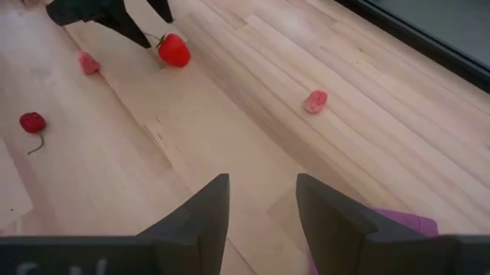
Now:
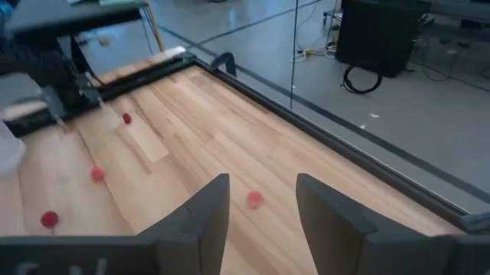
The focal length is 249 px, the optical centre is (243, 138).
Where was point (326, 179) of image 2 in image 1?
[402, 79]
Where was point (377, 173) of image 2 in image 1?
[469, 73]
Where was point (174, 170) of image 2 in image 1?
[198, 62]
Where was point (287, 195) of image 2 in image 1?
[355, 99]
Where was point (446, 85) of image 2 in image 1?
out of view
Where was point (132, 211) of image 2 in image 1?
[148, 114]
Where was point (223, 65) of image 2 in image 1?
out of view
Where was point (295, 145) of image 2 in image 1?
[358, 36]
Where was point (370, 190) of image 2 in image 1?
[459, 95]
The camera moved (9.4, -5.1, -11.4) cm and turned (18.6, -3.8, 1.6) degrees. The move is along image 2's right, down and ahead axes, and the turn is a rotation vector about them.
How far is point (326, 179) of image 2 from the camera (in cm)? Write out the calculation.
Match in image 1: (402, 79)
Lens distortion: small
Corrected for the turn = (402, 79) rotated by (-18.6, 3.8, -1.6) degrees = (421, 155)
Disparity in x = 421 - 326 = 95 px
Pixels from centre = 421 - 243 = 178 px
Depth = (focal length × move right - pixels from centre × move ahead) / disparity = (249 × 9.4 - 178 × (-11.4)) / 95 = (2340.6 - (-2029.2)) / 95 = 4369.8 / 95 = 46.0 cm
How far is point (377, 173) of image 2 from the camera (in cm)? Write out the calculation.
Match in image 1: (469, 73)
Lens distortion: small
Corrected for the turn = (469, 73) rotated by (-18.6, 3.8, -1.6) degrees = (491, 147)
Disparity in x = 491 - 377 = 114 px
Pixels from centre = 491 - 243 = 248 px
Depth = (focal length × move right - pixels from centre × move ahead) / disparity = (249 × 9.4 - 248 × (-11.4)) / 114 = (2340.6 - (-2827.2)) / 114 = 5167.8 / 114 = 45.3 cm
